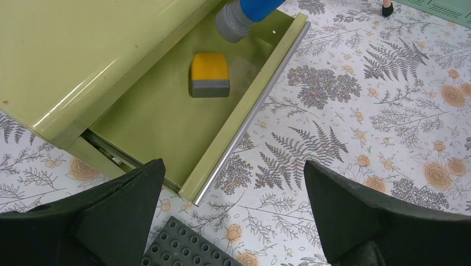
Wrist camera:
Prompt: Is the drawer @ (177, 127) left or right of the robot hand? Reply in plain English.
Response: To reach the drawer, the hand has to go left.

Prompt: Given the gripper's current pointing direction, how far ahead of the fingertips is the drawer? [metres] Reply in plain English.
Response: For the fingertips to be even with the drawer, the arm must advance 0.094 m.

